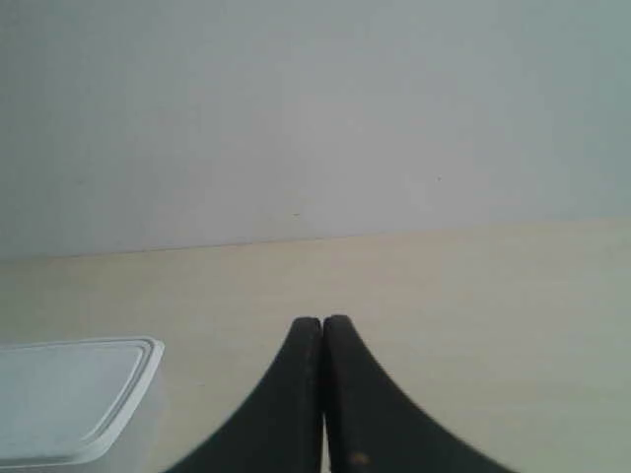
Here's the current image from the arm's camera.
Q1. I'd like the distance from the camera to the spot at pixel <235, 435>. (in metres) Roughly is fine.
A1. approximately 0.07 m

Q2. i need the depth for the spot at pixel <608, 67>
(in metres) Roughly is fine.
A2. approximately 0.61 m

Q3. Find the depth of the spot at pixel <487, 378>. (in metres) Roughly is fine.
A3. approximately 0.42 m

